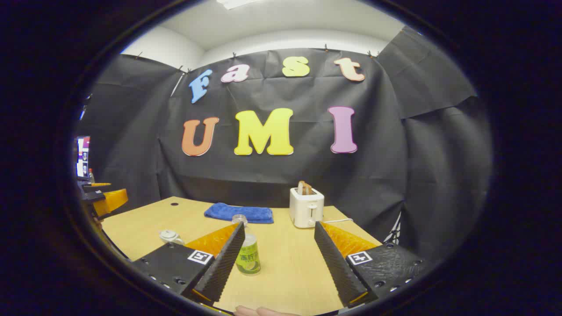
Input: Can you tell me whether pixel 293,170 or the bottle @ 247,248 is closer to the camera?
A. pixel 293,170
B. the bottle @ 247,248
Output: B
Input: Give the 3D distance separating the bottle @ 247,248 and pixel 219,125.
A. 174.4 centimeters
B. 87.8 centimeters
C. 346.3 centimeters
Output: B
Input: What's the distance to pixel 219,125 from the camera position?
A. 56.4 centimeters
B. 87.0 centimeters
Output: B
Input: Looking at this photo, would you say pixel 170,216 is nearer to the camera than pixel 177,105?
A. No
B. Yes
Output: B
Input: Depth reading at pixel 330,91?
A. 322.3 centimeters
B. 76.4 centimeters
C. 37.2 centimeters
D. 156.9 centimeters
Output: B
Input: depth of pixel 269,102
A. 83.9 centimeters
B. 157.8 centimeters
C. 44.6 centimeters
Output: A
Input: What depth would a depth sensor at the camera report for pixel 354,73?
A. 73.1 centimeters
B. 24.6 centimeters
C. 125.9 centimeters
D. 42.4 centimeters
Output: A
